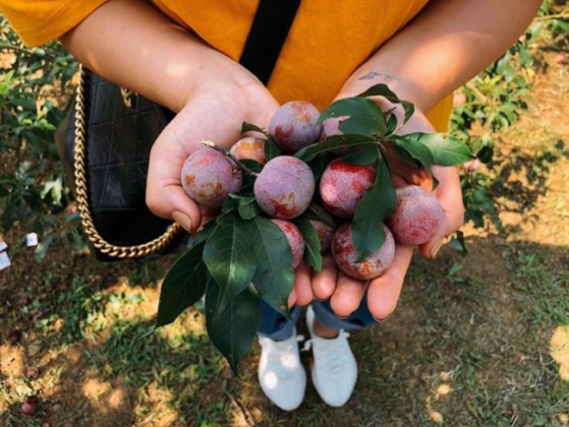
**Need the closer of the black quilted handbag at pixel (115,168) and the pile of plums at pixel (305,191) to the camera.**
Should be the pile of plums.

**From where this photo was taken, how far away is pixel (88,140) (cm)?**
Roughly 77.1 centimeters from the viewpoint.

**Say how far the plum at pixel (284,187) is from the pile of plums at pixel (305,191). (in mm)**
Looks like 22 millimeters.

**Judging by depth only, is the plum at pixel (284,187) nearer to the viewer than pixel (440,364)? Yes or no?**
yes

